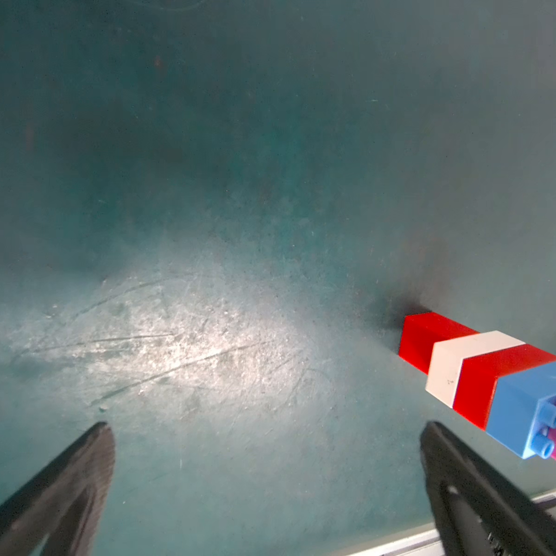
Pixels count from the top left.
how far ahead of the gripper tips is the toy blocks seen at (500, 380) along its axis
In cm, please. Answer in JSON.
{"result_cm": 6.0}
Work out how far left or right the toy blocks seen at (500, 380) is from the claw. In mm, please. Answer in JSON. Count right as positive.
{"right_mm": 123}
